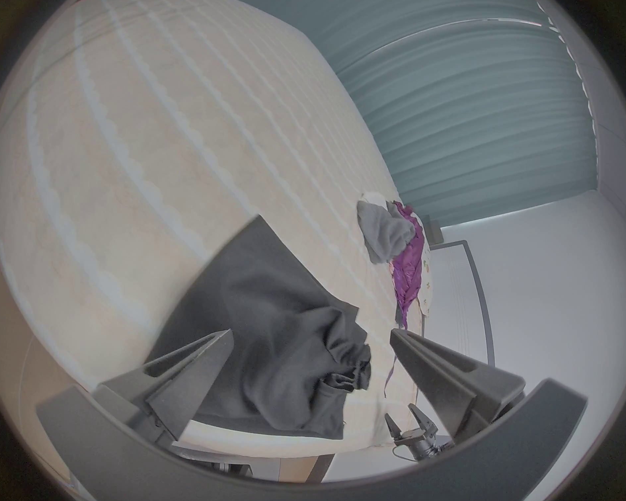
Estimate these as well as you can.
The depth of pixel column 371, row 162 exceeds that of pixel column 378, row 299 by 29 cm.
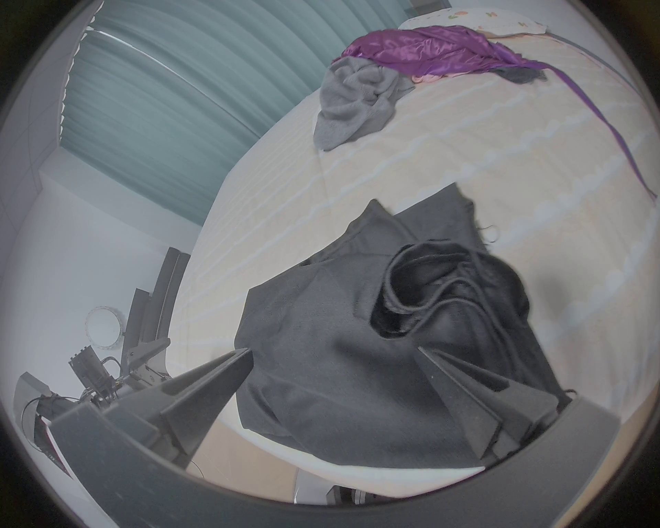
The depth of pixel column 407, row 282 exceeds that of pixel column 431, row 355 by 4 cm.
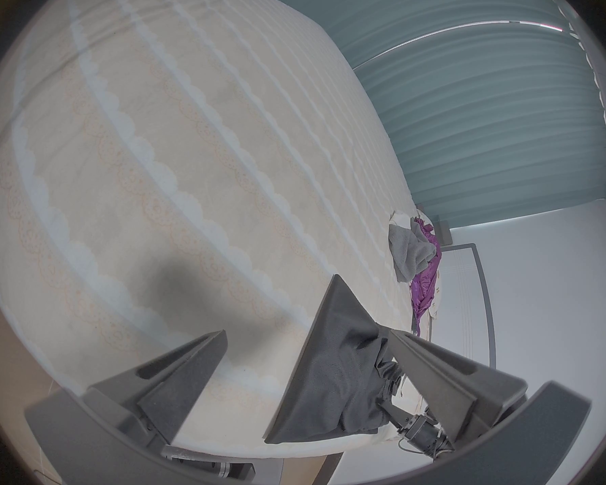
The depth of pixel column 424, row 230 exceeds that of pixel column 285, row 338 by 40 cm.
